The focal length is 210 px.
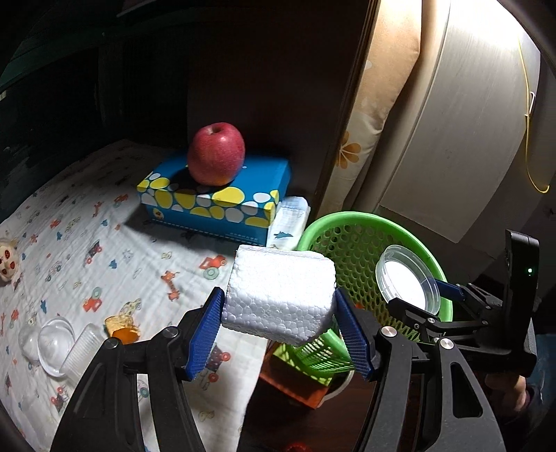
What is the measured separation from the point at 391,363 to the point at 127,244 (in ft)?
1.25

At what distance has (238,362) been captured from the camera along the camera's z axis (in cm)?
21.0

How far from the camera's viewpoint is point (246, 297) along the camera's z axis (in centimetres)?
10.6

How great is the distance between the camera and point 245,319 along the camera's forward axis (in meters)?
0.10

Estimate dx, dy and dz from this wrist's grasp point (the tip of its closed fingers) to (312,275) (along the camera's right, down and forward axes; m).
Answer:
(0.020, -0.013, -0.014)

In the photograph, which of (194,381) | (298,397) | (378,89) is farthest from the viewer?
(378,89)

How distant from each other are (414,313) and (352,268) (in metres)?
0.29

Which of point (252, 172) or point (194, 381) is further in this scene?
point (252, 172)

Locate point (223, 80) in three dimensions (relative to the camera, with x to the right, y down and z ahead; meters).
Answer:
(-0.096, -0.276, 0.298)

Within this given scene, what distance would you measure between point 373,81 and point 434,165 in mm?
290

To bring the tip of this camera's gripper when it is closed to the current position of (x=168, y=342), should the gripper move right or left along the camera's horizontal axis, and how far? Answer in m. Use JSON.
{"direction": "left", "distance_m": 0.041}

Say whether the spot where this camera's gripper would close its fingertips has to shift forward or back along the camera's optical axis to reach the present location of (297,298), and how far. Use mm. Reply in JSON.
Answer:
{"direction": "back", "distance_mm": 23}

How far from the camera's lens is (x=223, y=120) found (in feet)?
1.16

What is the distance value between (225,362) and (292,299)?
16.4 cm

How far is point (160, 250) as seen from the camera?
0.30 metres

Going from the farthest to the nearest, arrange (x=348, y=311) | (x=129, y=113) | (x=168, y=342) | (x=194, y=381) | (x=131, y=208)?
1. (x=129, y=113)
2. (x=131, y=208)
3. (x=194, y=381)
4. (x=348, y=311)
5. (x=168, y=342)

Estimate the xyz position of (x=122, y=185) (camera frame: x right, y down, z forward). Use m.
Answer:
(-0.370, -0.121, 0.402)

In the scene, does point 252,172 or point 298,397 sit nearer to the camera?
point 252,172

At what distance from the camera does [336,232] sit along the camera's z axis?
0.35m

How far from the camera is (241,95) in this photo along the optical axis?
31.2 cm

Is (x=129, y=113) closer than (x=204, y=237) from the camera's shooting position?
No

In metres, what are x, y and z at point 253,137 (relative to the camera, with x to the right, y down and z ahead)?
(-0.043, -0.181, 0.361)

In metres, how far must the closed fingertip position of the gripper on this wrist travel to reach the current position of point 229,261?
0.19

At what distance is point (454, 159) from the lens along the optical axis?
417 mm

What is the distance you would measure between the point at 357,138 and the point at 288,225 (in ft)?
1.36

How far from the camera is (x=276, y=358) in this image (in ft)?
1.31

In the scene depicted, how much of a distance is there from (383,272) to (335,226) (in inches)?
6.31
